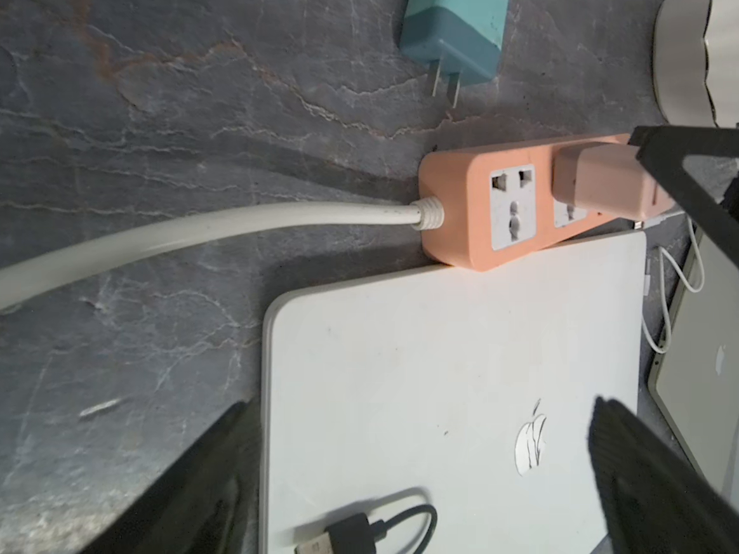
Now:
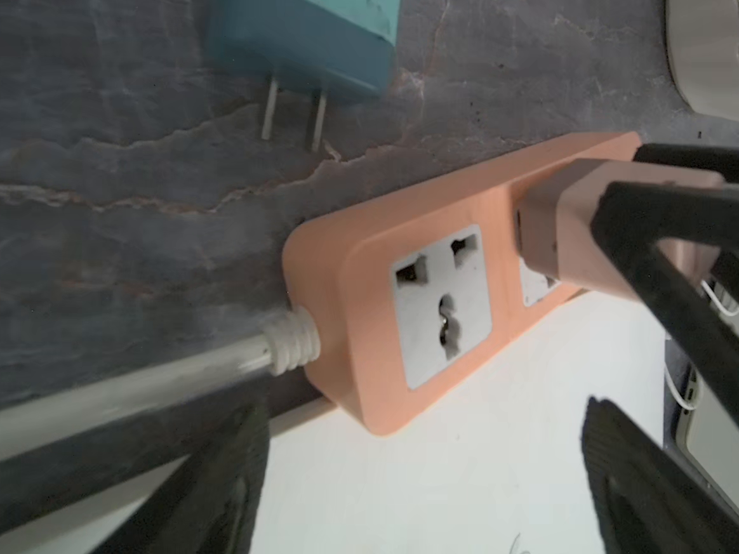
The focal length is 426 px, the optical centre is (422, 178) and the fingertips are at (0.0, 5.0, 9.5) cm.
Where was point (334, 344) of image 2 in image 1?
[454, 216]
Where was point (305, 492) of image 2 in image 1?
[428, 313]
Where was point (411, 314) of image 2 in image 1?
[496, 206]
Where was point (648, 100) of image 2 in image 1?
[637, 113]
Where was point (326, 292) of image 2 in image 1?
[455, 181]
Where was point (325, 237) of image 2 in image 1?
[449, 158]
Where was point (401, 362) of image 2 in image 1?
[490, 231]
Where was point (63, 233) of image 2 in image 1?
[330, 135]
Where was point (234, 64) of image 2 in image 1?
[418, 54]
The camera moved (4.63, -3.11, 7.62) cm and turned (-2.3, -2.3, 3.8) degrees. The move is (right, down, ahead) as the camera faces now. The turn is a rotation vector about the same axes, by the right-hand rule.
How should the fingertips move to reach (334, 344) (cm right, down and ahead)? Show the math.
Match in image 1: (454, 216)
Lens distortion: small
With the camera's turn undone = (454, 216) rotated by (2.3, 2.3, -3.8) degrees = (473, 196)
Disparity in y = 196 − 344 = -148 px
Pixels from centre = 196 − 178 = 18 px
Depth = (focal length × move down − pixels from centre × move ahead) / disparity = (426 × (-3.11) − 18 × 7.62) / (-148) = (-1324.86 − 137.16) / (-148) = -1462.02 / (-148) = 9.9 cm
Right of the camera ≈ -2.0 cm
Down from the camera ≈ 3.6 cm
From the fingertips = (right, down, depth) − fingertips = (-2.0, 3.6, 9.9) − (0.0, 5.0, 9.5) = (-2.0, -1.4, 0.4) cm
Would the fingertips close on that exact spot? maybe
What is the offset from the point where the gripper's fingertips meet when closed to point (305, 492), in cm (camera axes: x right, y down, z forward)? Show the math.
Match in image 1: (428, 313)
Lens distortion: small
With the camera's turn undone = (428, 313) rotated by (2.3, 2.3, -3.8) degrees = (453, 293)
Disparity in y = 293 − 492 = -199 px
Pixels from centre = 293 − 178 = 115 px
Depth = (focal length × move down − pixels from centre × move ahead) / disparity = (426 × (-3.11) − 115 × 7.62) / (-199) = (-1324.86 − 876.3) / (-199) = -2201.16 / (-199) = 11.1 cm
Right of the camera ≈ -3.0 cm
Down from the camera ≈ 7.7 cm
From the fingertips = (right, down, depth) − fingertips = (-3.0, 7.7, 11.1) − (0.0, 5.0, 9.5) = (-3.0, 2.7, 1.6) cm
Would the fingertips close on that exact spot? no
